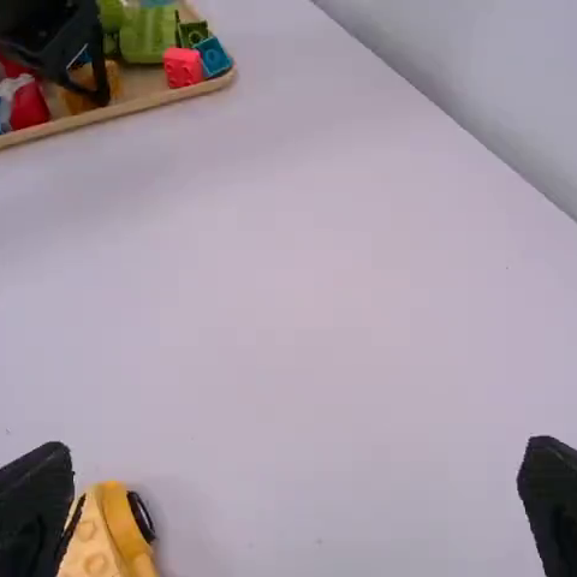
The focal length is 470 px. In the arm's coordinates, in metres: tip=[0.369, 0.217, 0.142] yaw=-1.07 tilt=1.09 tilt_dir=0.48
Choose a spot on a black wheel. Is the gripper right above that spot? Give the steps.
Black wheel: at (138, 507)
Where the gripper would land: (287, 573)
Offset right in the picture ≈ -0.076 m
Offset up in the picture ≈ 0.027 m
Picture right, in the arm's axes = (cos(yaw), sin(yaw)) = (cos(-1.07), sin(-1.07)) = (0.480, -0.877)
Picture up, in the arm's axes = (-sin(yaw), cos(yaw)) = (0.877, 0.480)
Move = offset right × picture right + offset up × picture up = -0.076 × (0.480, -0.877) + 0.027 × (0.877, 0.480) = (-0.013, 0.080) m
Target = tip + move = (0.369, 0.217) + (-0.013, 0.080) = (0.356, 0.297) m
Distance to move = √((-0.013)² + 0.080²) = 0.081 m
Lined up (within 0.02 m)? 0.081 ≥ 0.02, so no
